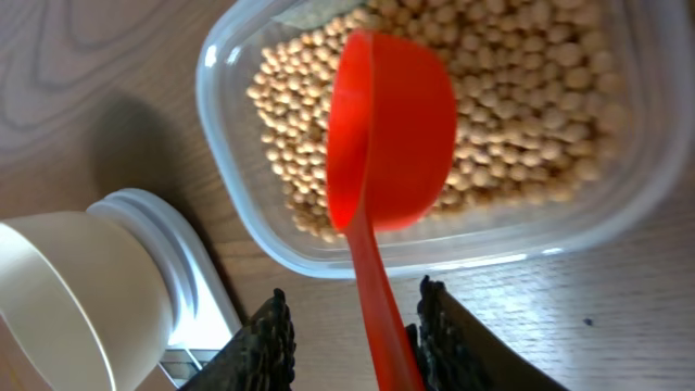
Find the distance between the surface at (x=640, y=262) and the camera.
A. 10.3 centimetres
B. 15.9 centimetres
B

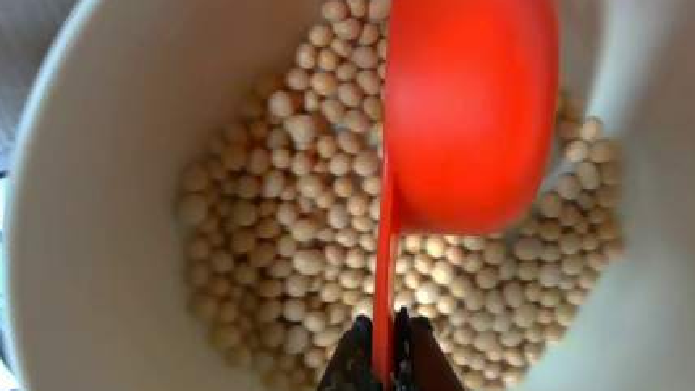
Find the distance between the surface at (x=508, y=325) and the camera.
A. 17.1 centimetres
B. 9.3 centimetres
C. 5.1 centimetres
A

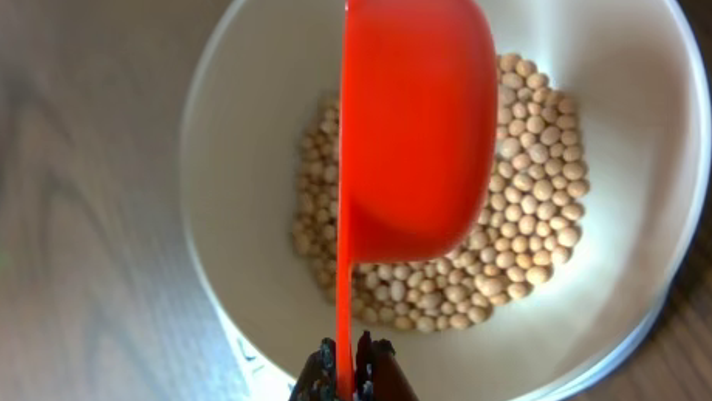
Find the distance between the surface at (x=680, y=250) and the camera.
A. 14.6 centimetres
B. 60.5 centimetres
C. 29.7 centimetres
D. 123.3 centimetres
A

